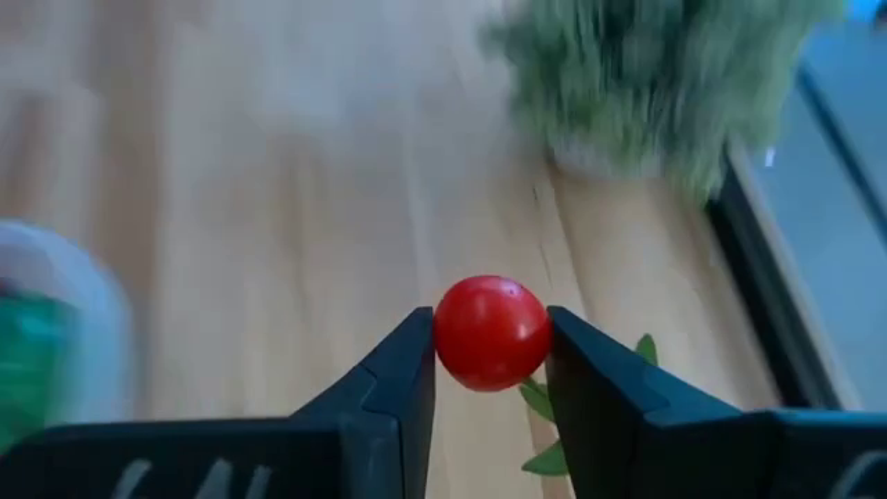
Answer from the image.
the small round red tomato grip opening - 25 millimetres
